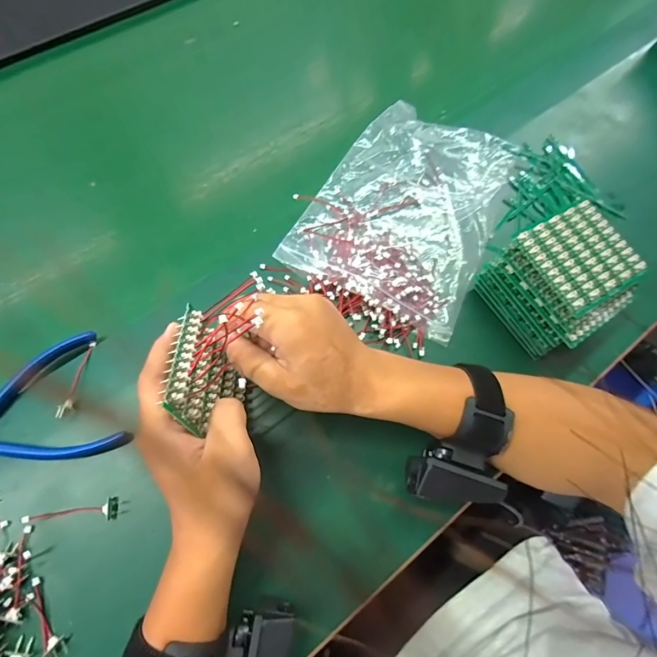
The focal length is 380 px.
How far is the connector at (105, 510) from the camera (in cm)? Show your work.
Endpoints: (23, 524), (121, 502)
Physical size: about 7.4 cm
Apparent size = sqrt((121 - 23)^2 + (524 - 502)^2) = 100 px
Depth = focal length * physical size / apparent size = 380 * 7.4 / 100 = 28.1 cm
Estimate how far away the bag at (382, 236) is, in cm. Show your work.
Endpoints: (462, 127), (372, 304)
Physical size: about 19.9 cm
Apparent size = sqrt((462 - 372)^2 + (304 - 127)^2) = 199 px
Depth = focal length * physical size / apparent size = 380 * 19.9 / 199 = 38.0 cm
